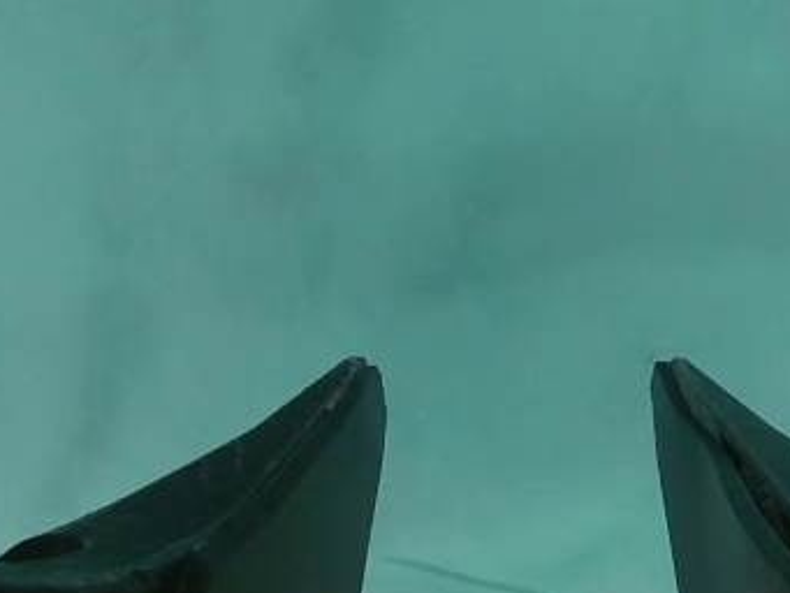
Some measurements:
[INFO] the teal cloth at (496, 49) depth along approach from the gripper tips: 7.7 cm
[INFO] side shift to align with the teal cloth at (496, 49): 0.4 cm left
